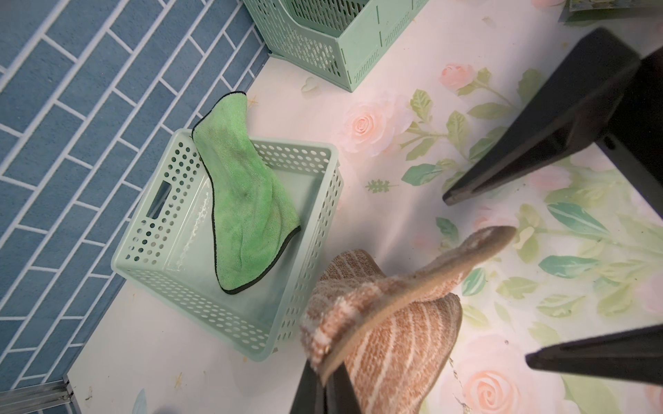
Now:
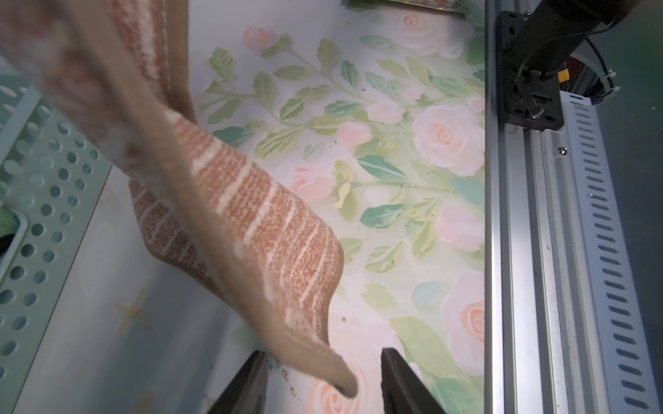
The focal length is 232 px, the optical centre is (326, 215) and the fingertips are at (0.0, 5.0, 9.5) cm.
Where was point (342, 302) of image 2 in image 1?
[507, 328]
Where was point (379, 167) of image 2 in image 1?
[573, 216]
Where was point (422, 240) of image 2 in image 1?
[613, 301]
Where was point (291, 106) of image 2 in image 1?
[482, 146]
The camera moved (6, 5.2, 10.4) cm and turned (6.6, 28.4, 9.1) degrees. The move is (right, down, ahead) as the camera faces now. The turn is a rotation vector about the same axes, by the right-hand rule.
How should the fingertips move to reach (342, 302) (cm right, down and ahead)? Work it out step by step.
In image 1: (507, 328)
Lens distortion: small
With the camera's turn undone = (507, 328) rotated by (-6.6, -28.4, -9.1) degrees = (383, 316)
Disparity in x = 383 − 342 = 41 px
Pixels from centre = 383 − 326 = 57 px
Depth = (focal length × move right − pixels from centre × move ahead) / disparity = (232 × 6 − 57 × 10.4) / 41 = (1392 − 592.8) / 41 = 799.2 / 41 = 19.5 cm
Right of the camera ≈ 1.3 cm
Down from the camera ≈ 6.8 cm
Offset = (right, down, depth) − fingertips = (1.3, 6.8, 19.5) − (0.0, 5.0, 9.5) = (1.3, 1.8, 10.0) cm
Would closing now pinch that exact spot? no
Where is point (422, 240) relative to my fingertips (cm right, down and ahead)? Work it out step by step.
In image 1: (613, 301)
Lens distortion: small, but non-square pixels can throw off triangulation
Depth by eye ≈ 21.7 cm
Right of the camera = (x − centre x) × depth / focal length = (422 − 326) × 21.7 / 232 = 9.0 cm
Down from the camera = (y − centre y) × depth / focal length = (240 − 215) × 21.7 / 232 = 2.3 cm
Offset = (right, down, depth) − fingertips = (9.0, 2.3, 21.7) − (0.0, 5.0, 9.5) = (9.0, -2.7, 12.2) cm
Would closing now pinch that exact spot? no
